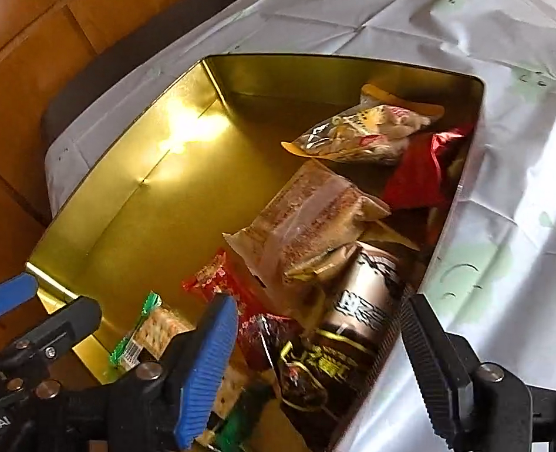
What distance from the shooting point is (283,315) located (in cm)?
19.3

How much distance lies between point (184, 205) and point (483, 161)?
235mm

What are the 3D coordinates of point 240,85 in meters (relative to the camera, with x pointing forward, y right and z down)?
(0.348, -0.040, -0.142)

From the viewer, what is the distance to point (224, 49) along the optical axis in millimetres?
450

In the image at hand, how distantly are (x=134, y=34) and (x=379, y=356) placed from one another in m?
0.811

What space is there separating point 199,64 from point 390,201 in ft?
0.807

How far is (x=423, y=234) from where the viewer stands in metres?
0.203

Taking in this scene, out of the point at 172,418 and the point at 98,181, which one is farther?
the point at 98,181

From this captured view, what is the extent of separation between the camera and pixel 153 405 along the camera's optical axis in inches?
2.76

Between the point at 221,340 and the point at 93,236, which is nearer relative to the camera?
the point at 221,340

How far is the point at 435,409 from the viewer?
0.074m

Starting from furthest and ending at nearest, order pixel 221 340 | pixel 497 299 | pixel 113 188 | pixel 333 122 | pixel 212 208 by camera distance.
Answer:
1. pixel 113 188
2. pixel 212 208
3. pixel 333 122
4. pixel 497 299
5. pixel 221 340

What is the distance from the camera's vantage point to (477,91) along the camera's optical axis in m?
0.200

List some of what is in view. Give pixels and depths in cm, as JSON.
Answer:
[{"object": "gold tin", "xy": [127, 207], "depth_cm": 32.0}]

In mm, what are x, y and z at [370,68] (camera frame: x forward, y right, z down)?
(252, 69, -120)

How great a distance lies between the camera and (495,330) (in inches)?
6.54

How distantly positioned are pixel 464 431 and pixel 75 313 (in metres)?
0.160

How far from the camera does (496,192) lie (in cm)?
20.4
